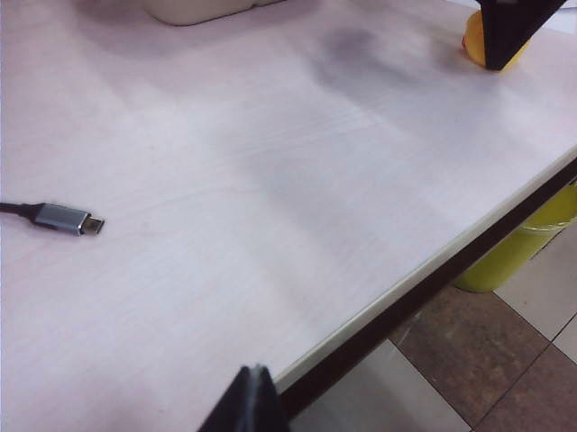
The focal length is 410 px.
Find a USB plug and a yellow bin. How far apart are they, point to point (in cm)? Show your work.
USB plug: pixel (68, 220), depth ≈ 18.4 cm
Yellow bin: pixel (517, 248), depth ≈ 85.8 cm
Offset across the image ≈ 56.8 cm
Depth offset = 85.8 - 18.4 = 67.4 cm
Distance = √(offset across the image² + depth offset²) = √(56.8² + 67.4²) = 88.1 cm
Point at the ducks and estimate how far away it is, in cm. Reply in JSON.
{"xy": [471, 40], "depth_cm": 28.6}
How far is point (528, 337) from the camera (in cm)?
94.0
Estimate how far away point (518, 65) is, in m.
0.295
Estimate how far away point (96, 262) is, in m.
0.179
